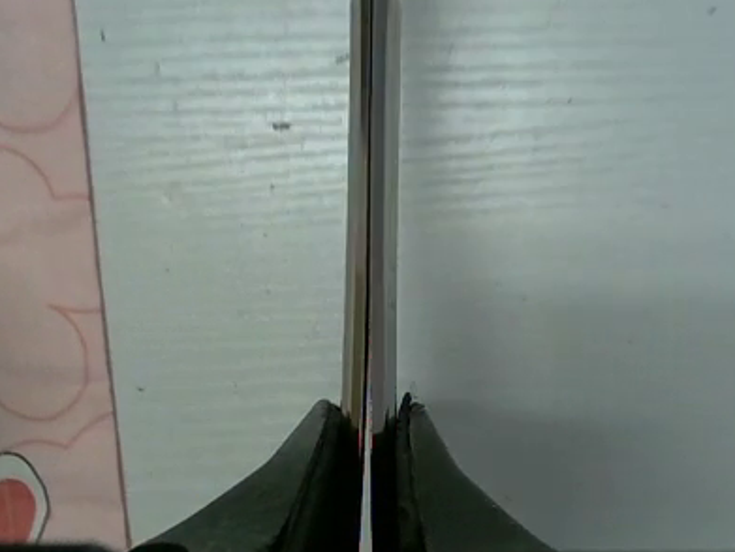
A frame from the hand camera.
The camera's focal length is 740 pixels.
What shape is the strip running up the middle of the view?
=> Long, straight and narrow
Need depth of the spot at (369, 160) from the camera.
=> From the look of it, the spot at (369, 160) is 183 mm from the camera.
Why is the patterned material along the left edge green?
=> The patterned material along the left edge is actually pink, not green.
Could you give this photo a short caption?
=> Dark gripper jaws at a narrow strip between pale panels
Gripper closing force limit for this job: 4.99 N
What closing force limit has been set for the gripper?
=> 4.99 N
